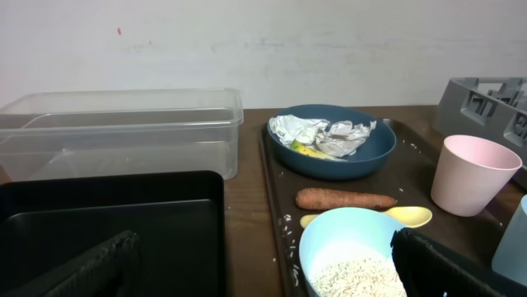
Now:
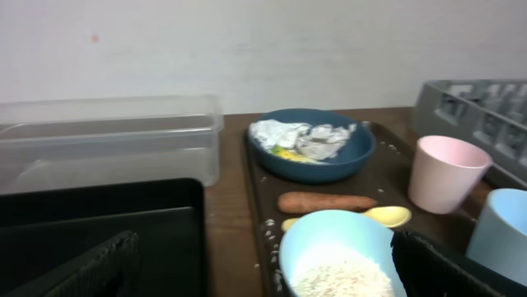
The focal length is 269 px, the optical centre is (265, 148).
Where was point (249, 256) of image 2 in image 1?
[266, 250]
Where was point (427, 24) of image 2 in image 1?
[455, 18]
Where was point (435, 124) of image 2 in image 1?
[460, 124]
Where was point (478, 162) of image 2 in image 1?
[507, 164]
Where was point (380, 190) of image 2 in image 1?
[401, 190]
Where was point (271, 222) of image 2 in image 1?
[288, 217]
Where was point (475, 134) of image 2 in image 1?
[505, 134]
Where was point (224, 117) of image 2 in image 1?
[243, 111]
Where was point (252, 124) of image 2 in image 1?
[271, 119]
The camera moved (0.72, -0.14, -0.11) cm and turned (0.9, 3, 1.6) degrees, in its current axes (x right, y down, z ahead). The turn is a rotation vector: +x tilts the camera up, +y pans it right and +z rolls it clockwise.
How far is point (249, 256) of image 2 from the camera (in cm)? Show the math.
Same point in image 1: (266, 250)
Lens distortion: small
Without the rotation = (266, 250) rotated by (-0.9, -3, -1.6) degrees = (255, 255)
Parallax in x = 255 - 249 = 6 px, too small to triangulate
Depth ≈ 29.0 cm
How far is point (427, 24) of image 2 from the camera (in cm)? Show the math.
Same point in image 1: (455, 18)
Lens distortion: small
Without the rotation = (455, 18) rotated by (-0.9, -3, -1.6) degrees = (430, 23)
Parallax in x = 430 - 427 = 3 px, too small to triangulate
Depth ≈ 60.1 cm
